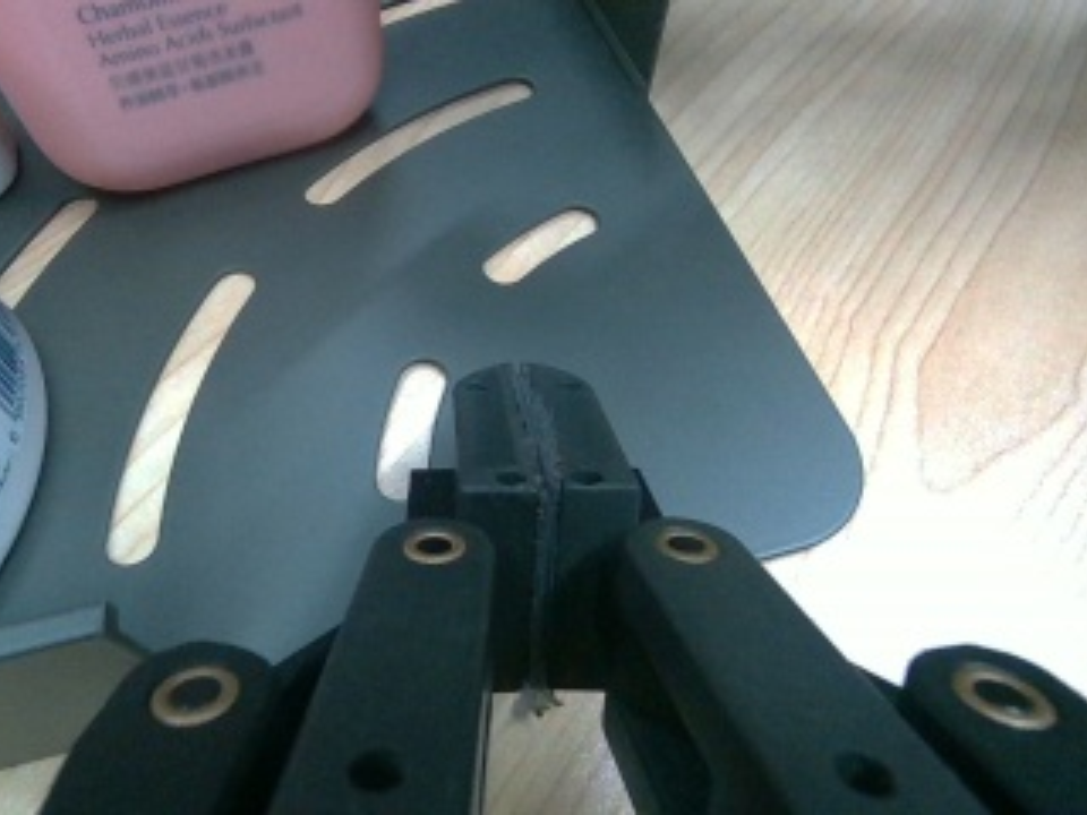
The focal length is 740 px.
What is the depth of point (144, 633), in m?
0.102
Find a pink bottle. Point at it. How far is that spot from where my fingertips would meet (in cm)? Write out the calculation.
Where the fingertips would meet: at (511, 456), depth ≈ 11.4 cm
Pink bottle: at (164, 93), depth ≈ 13.1 cm
Forward = object depth - fingertip depth = 13.1 - 11.4 = 1.7 cm
Right of the fingertips ≈ -6.0 cm
Down from the fingertips ≈ -6.3 cm
Total distance = sqrt(forward^2 + right^2 + down^2) = sqrt(1.7^2 + (-6.0)^2 + (-6.3)^2) = 8.9 cm
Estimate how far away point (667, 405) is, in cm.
12.0
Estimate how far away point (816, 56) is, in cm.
16.8
